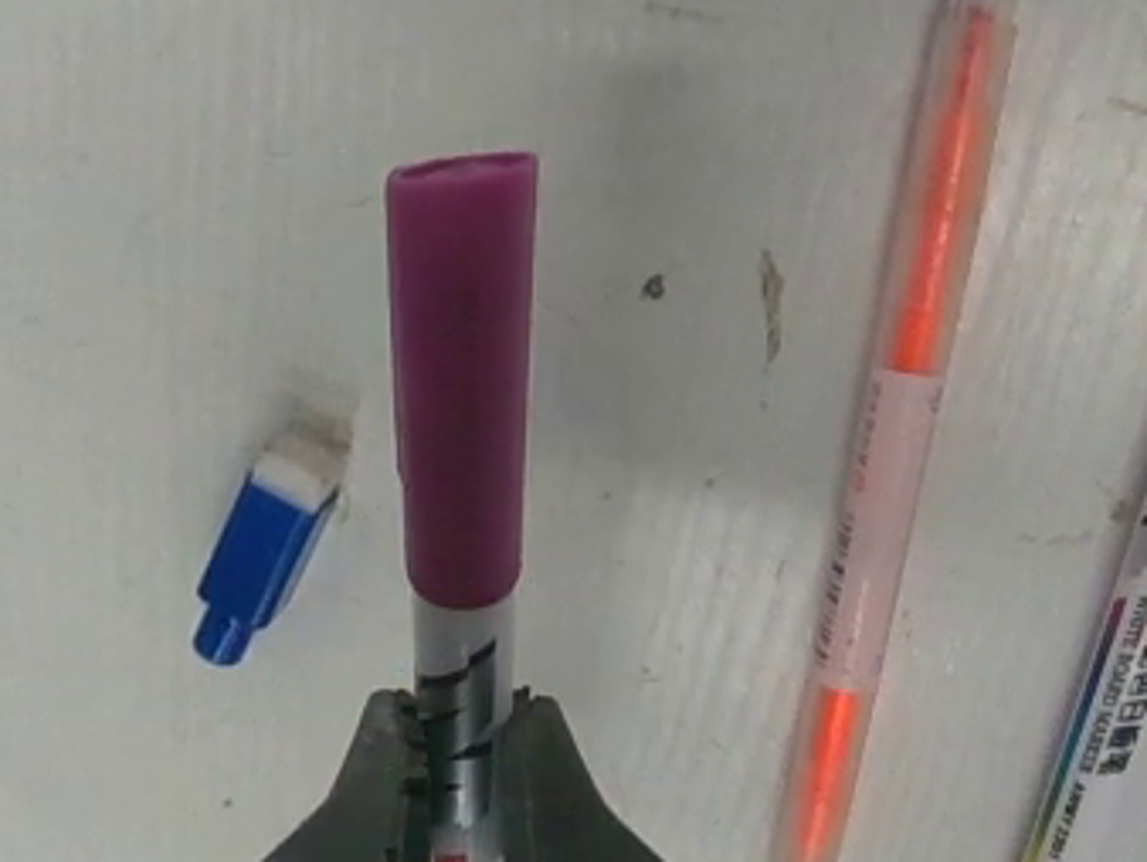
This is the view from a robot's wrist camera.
The real width of the short purple plastic cap seen at (456, 212) is roughly 1 centimeter.
